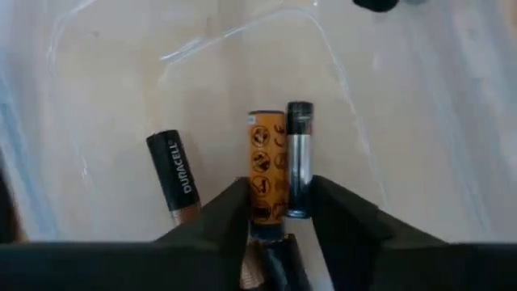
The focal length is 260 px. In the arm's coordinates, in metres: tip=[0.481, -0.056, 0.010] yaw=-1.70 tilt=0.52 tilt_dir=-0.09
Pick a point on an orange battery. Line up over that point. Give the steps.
Orange battery: pixel (265, 175)
Where the gripper would land: (282, 190)
Offset right in the picture ≈ -0.008 m
Offset up in the picture ≈ 0.005 m
Picture right, in the arm's axes = (cos(yaw), sin(yaw)) = (cos(-1.70), sin(-1.70)) = (-0.129, -0.992)
Picture up, in the arm's axes = (-sin(yaw), cos(yaw)) = (0.992, -0.129)
Move = offset right · picture right + offset up · picture up = -0.008 · (-0.129, -0.992) + 0.005 · (0.992, -0.129) = (0.006, 0.007) m
Target = tip + move = (0.481, -0.056) + (0.006, 0.007) = (0.487, -0.049) m
Distance to move = √(0.006² + 0.007²) = 0.009 m
Already lined up (within 0.02 m)? 0.009 < 0.02, so yes
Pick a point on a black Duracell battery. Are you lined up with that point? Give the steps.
Black Duracell battery: pixel (175, 175)
Where the gripper would land: (282, 190)
Offset right in the picture ≈ -0.045 m
Offset up in the picture ≈ 0.006 m
Picture right, in the arm's axes = (cos(yaw), sin(yaw)) = (cos(-1.70), sin(-1.70)) = (-0.129, -0.992)
Picture up, in the arm's axes = (-sin(yaw), cos(yaw)) = (0.992, -0.129)
Move = offset right · picture right + offset up · picture up = -0.045 · (-0.129, -0.992) + 0.006 · (0.992, -0.129) = (0.012, 0.044) m
Target = tip + move = (0.481, -0.056) + (0.012, 0.044) = (0.493, -0.012) m
Distance to move = √(0.012² + 0.044²) = 0.046 m
Lined up (within 0.02 m)? 0.046 ≥ 0.02, so no
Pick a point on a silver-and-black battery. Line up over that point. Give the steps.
Silver-and-black battery: pixel (299, 158)
Where the gripper would land: (282, 190)
Offset right in the picture ≈ 0.006 m
Offset up in the picture ≈ 0.012 m
Picture right, in the arm's axes = (cos(yaw), sin(yaw)) = (cos(-1.70), sin(-1.70)) = (-0.129, -0.992)
Picture up, in the arm's axes = (-sin(yaw), cos(yaw)) = (0.992, -0.129)
Move = offset right · picture right + offset up · picture up = 0.006 · (-0.129, -0.992) + 0.012 · (0.992, -0.129) = (0.011, -0.007) m
Target = tip + move = (0.481, -0.056) + (0.011, -0.007) = (0.492, -0.063) m
Distance to move = √(0.011² + (-0.007)²) = 0.013 m
Already lined up (within 0.02 m)? 0.013 < 0.02, so yes
